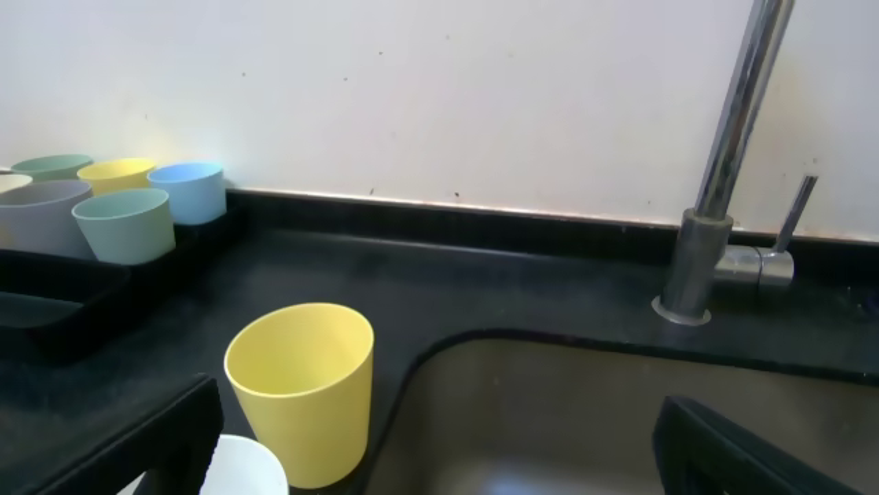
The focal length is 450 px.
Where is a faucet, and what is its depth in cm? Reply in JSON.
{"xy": [706, 260], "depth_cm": 36.2}
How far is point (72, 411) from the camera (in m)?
0.305
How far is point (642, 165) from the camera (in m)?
0.448
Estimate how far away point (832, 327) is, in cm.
38.5
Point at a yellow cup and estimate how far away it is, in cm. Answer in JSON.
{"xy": [297, 363], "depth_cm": 27.5}
